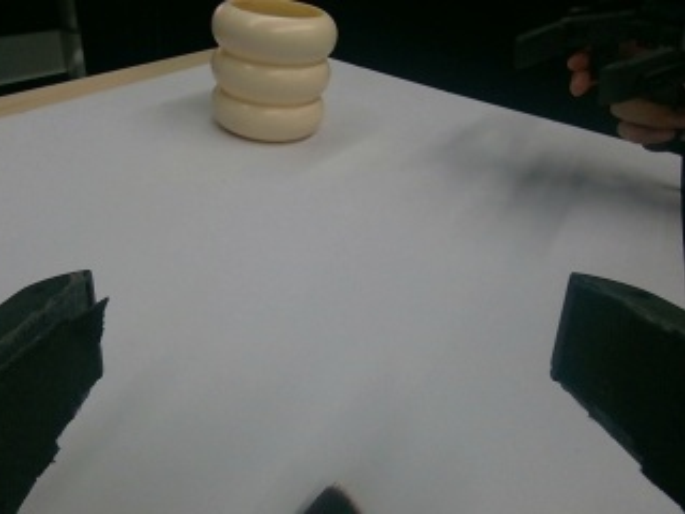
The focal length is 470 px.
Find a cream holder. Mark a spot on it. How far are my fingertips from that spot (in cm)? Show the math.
Where the fingertips would meet: at (327, 283), depth ≈ 11.2 cm
Cream holder: at (277, 35), depth ≈ 34.2 cm
Ahead = object depth − fingertip depth = 34.2 − 11.2 = 23.0 cm
Right of the fingertips ≈ -1.5 cm
Down from the fingertips ≈ -17.0 cm
Straight-line distance = √(ahead² + right² + down²) = √(23.0² + (-1.5)² + (-17.0)²) = 28.6 cm
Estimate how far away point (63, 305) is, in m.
0.074
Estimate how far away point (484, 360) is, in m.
0.228
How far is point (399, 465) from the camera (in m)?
0.179
